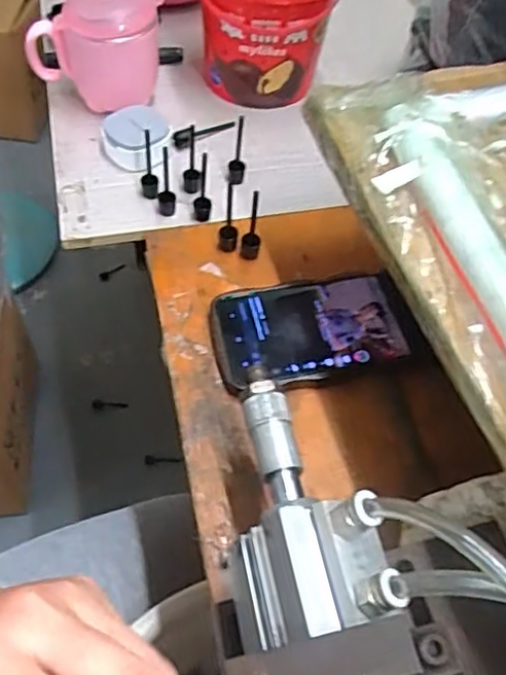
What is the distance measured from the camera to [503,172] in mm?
342

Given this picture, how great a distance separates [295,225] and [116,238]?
0.467 ft

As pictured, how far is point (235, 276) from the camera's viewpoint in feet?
1.557

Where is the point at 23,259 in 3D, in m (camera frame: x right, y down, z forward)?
(-0.491, -0.166, 1.338)

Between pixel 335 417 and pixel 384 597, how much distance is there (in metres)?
0.167

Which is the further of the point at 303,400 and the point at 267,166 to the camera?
the point at 267,166

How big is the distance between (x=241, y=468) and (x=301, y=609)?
0.402 feet

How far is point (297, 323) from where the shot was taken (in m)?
0.439

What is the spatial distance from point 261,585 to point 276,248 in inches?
10.52

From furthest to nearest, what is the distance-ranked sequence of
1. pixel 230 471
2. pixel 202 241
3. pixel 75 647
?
1. pixel 202 241
2. pixel 230 471
3. pixel 75 647

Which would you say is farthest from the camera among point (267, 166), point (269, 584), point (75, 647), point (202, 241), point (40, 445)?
point (40, 445)

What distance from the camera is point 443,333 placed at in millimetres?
295

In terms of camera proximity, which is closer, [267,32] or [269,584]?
[269,584]

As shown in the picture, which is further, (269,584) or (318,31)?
(318,31)

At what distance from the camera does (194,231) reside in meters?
0.496

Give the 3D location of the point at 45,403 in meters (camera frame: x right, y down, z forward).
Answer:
(-0.394, 0.125, 1.210)

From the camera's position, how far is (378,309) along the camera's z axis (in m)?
0.448

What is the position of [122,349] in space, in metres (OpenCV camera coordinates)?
(-0.256, 0.022, 1.252)

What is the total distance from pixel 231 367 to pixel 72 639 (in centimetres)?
23.9

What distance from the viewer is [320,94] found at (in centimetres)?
38.2

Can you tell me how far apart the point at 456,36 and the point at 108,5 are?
0.897 ft

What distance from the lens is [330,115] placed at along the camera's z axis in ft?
1.233

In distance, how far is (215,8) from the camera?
514 mm
